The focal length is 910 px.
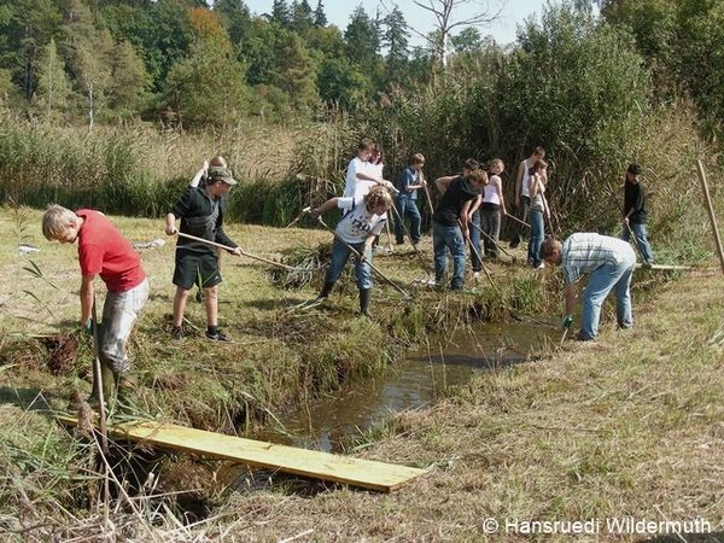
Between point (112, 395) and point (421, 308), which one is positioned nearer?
point (112, 395)

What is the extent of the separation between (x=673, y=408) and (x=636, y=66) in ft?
34.9

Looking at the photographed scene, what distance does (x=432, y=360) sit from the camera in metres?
9.31

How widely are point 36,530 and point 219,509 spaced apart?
1.09m

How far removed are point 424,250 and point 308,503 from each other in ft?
28.3

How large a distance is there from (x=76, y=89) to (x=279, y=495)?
51.1 m

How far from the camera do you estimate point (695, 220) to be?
1470cm

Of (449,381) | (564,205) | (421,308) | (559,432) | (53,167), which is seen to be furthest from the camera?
(53,167)

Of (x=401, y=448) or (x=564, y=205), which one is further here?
(x=564, y=205)

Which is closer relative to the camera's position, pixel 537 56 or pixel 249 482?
pixel 249 482

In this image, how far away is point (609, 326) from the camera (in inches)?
372

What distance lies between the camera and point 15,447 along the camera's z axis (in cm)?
557

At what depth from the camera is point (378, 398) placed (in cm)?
823

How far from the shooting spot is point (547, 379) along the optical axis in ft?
24.3

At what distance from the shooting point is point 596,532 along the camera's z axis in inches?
183

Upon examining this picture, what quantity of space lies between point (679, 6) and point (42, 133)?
49.4 ft

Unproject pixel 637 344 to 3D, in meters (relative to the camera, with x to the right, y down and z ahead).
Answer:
(2.53, 0.67, 8.40)

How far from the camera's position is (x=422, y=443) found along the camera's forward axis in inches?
243

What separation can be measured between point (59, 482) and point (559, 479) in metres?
2.98

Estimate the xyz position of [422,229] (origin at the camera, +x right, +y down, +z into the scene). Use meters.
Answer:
(1.07, -0.73, 16.09)

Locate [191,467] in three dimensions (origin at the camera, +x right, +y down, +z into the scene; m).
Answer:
(-1.16, 1.33, 6.18)

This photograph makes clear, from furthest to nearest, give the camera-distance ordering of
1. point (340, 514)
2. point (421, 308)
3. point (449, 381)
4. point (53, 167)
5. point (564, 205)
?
1. point (53, 167)
2. point (564, 205)
3. point (421, 308)
4. point (449, 381)
5. point (340, 514)

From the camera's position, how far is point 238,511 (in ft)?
17.1
